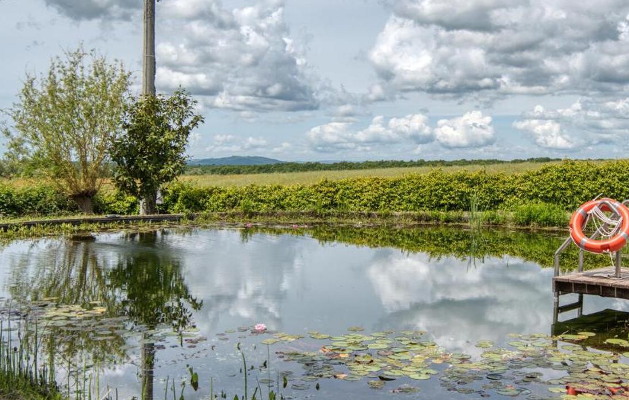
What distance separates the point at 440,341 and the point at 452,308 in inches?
59.6

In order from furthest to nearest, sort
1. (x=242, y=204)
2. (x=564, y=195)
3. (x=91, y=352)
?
1. (x=242, y=204)
2. (x=564, y=195)
3. (x=91, y=352)

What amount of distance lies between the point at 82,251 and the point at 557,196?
38.1 feet

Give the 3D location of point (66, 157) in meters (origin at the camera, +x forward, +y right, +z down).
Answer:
(17.56, -6.13, -1.06)

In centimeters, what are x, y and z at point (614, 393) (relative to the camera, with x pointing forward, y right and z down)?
(416, 197, 127)

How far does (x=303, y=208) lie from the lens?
19.7 meters

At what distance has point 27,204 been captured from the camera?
56.9 ft

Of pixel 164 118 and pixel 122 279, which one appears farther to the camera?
pixel 164 118

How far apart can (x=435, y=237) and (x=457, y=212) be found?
9.95 feet

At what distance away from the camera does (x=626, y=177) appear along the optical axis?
15.8 metres

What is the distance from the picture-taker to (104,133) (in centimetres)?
1796

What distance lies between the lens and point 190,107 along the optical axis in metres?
17.9

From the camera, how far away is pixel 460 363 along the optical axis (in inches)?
196

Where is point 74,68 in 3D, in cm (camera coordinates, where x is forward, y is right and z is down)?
(1795, -606, -337)

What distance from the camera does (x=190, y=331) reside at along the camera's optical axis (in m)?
6.18

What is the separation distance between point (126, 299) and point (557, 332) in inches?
181

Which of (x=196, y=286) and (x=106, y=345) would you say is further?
(x=196, y=286)

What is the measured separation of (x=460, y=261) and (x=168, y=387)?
697cm

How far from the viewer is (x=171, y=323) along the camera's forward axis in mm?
6517

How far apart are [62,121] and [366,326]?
44.1 feet

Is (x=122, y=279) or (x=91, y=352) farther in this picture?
(x=122, y=279)

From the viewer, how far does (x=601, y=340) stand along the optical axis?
226 inches

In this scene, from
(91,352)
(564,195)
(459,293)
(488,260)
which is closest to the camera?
(91,352)
